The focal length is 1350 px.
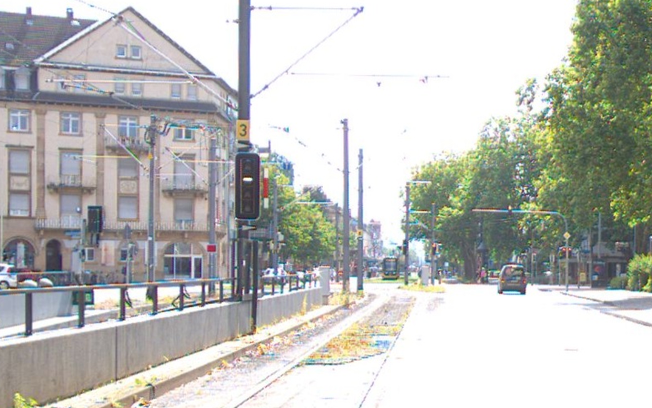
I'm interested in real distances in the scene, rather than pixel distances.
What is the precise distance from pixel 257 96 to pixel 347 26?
2348 mm

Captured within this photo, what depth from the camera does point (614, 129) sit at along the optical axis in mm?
70910

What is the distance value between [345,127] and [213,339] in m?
35.8

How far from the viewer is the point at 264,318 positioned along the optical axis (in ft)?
100

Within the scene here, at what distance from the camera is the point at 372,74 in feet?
94.0

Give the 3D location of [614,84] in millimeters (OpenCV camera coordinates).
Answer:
(14428, -5744, 66722)

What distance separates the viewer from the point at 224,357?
21.3 meters

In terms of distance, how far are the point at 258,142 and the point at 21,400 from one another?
58.5 feet

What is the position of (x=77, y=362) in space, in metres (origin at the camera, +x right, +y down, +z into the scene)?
(-2.62, 1.61, 14.79)

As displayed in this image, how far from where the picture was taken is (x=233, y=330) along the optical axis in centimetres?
2607

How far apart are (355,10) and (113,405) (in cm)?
1593

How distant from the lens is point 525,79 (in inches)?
2856

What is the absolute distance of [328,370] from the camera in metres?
20.3

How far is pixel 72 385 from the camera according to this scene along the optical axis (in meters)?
14.6

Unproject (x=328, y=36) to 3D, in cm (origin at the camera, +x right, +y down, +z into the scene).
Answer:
(8, -332, 2853)

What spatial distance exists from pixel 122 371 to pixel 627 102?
5274cm

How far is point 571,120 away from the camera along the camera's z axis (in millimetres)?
71904
